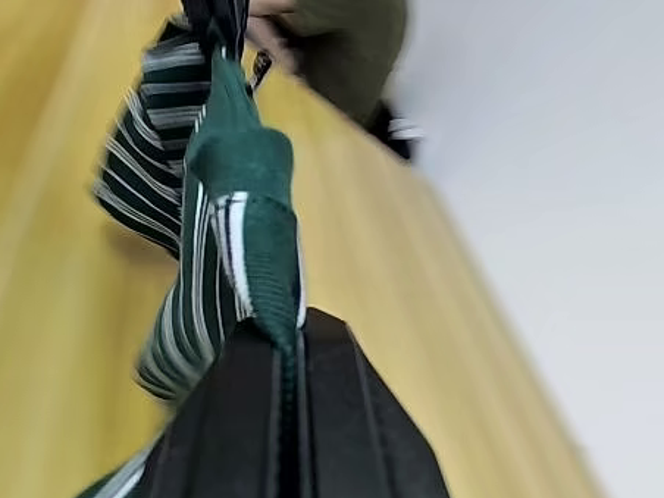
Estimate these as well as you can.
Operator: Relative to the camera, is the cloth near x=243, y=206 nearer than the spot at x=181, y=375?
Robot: yep
